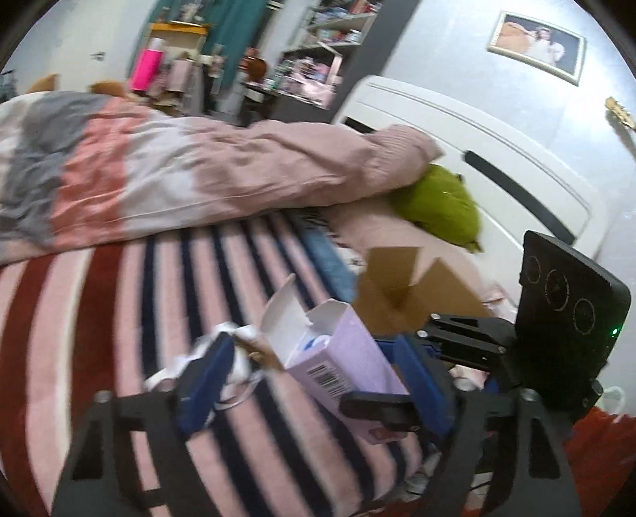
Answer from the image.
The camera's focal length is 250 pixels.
The open cardboard box at (402, 288) is further than the striped blanket at (113, 317) by how much? Roughly is fine. -> about 6 in
Is the bunched quilt at (174, 175) at a shallower depth than the white headboard at (498, 155)? -> yes
What distance separates the striped blanket at (113, 317) from the bunched quilt at (174, 175)? Roughly is fine. -> about 11 in
How far does the camera sit from the green plush toy at (442, 207)? Roughly is fine. -> about 27 in
Estimate how far from the lens the point at (123, 236) is. Roughly is fine. -> about 14 in
Compute the depth of the point at (346, 73) in camera coordinates. Roughly is fine. -> about 47 in
